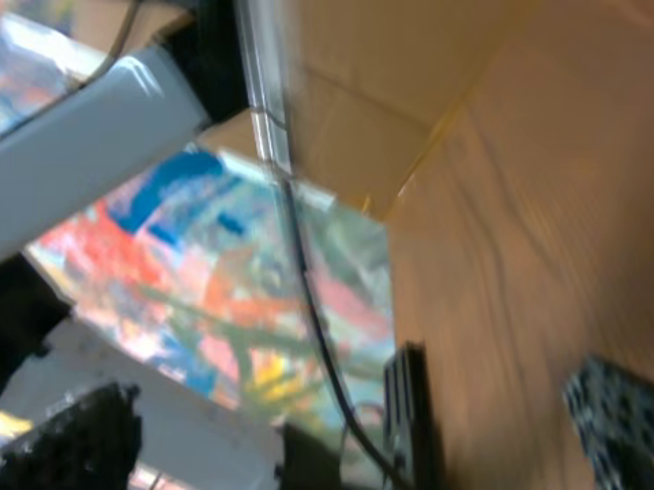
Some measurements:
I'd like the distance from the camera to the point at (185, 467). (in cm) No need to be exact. 32 cm
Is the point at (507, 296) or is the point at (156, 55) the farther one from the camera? the point at (507, 296)
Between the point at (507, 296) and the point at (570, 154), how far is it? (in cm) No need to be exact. 15 cm
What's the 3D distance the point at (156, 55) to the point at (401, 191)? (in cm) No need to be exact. 62 cm
